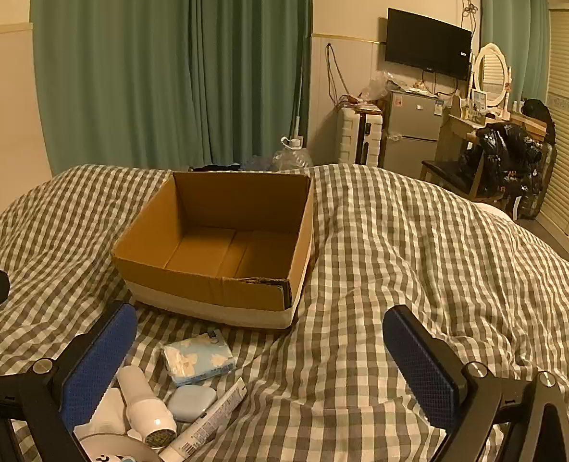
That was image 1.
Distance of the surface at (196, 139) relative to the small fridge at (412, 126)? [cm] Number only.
162.1
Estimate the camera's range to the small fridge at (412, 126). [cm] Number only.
176.8
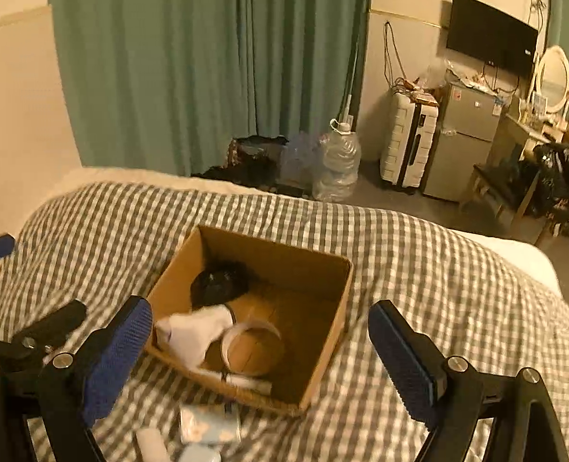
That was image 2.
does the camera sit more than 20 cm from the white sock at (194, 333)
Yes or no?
Yes.
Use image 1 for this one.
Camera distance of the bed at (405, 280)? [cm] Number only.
34.9
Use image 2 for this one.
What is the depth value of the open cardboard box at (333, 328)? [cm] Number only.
29.2
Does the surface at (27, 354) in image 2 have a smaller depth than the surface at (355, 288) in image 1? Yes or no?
Yes.
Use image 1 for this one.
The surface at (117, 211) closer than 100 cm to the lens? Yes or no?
Yes.
